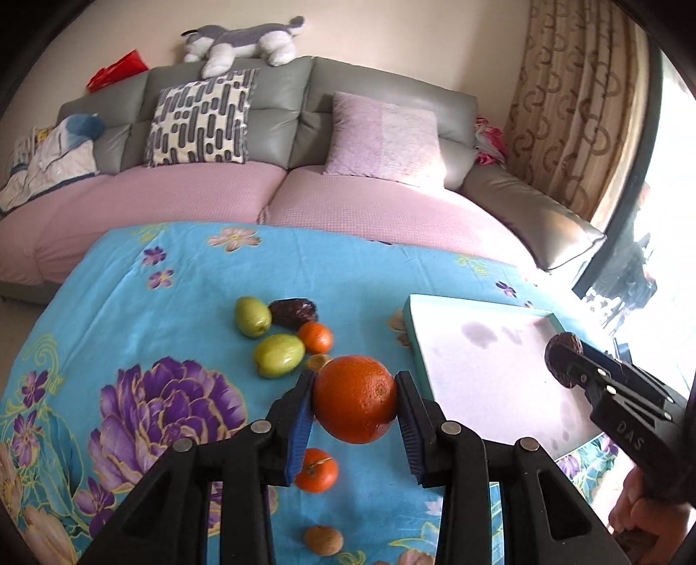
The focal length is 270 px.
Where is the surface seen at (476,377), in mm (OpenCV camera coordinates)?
(144, 83, 280)

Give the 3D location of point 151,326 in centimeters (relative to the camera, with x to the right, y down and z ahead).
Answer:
(-22.5, 2.2, 23.6)

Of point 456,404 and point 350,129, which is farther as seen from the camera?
point 350,129

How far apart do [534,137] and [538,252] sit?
2.805 feet

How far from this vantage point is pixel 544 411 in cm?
25.4

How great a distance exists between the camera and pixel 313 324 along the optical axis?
26.1 centimetres

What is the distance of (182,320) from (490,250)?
635 mm

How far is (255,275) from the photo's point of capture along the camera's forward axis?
1.106 feet

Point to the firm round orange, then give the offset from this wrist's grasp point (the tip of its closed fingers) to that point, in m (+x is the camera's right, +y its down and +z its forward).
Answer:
(353, 397), offset (0.001, -0.001, -0.036)

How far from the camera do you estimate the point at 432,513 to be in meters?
0.165

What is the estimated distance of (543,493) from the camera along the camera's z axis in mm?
46

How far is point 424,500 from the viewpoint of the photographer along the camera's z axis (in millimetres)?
174

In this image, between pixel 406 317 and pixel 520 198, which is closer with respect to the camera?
pixel 406 317

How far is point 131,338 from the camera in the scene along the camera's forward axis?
0.216 meters

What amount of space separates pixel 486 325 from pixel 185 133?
0.958 metres

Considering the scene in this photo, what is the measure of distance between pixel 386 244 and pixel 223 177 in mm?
495

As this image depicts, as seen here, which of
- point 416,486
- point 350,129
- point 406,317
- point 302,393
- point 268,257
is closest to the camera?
point 302,393

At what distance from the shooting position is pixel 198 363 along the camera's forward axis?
224 millimetres
